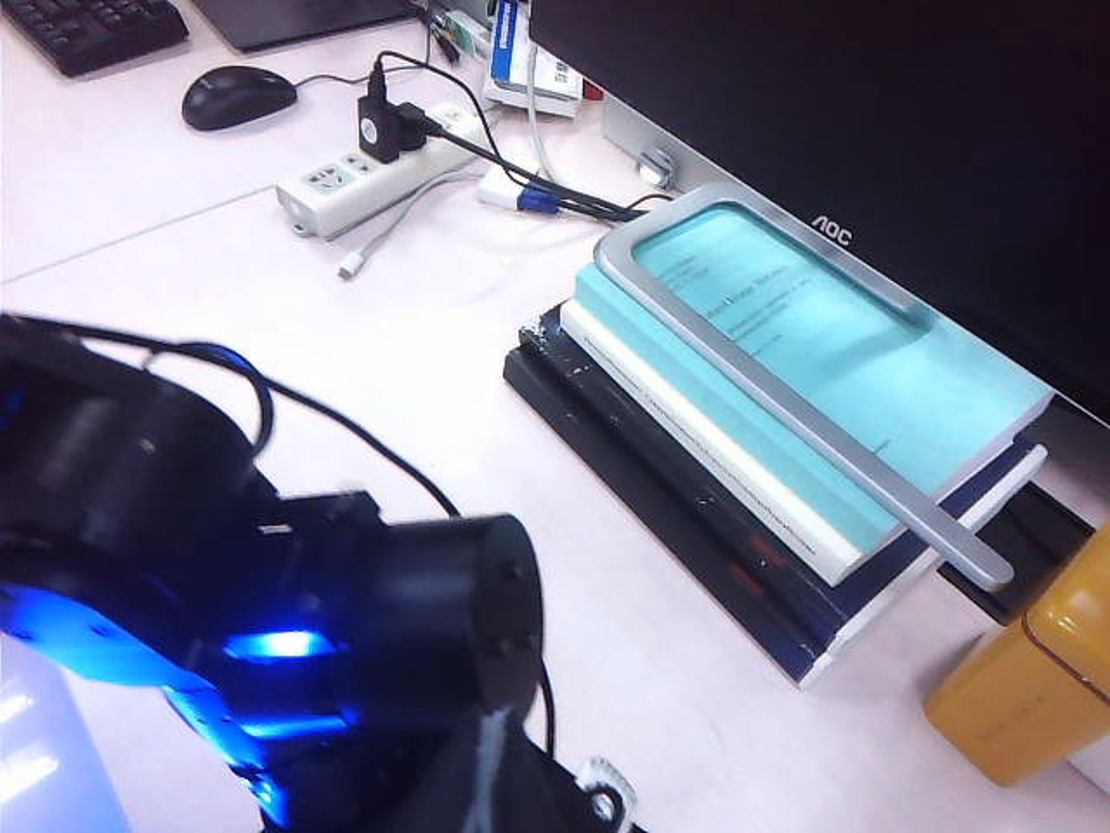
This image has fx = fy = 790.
Operator: To approach the black mouse, should a gripper at the image's centre head right or left in the picture?
Robot: left
Operator: To set a cup down right next to the power strip, which side of the image should it go on, left or right?
Robot: left
Operator: If I flick the power strip sideways toward whichever left-or-right border of the image is farthest, does it go right or left?
Robot: right
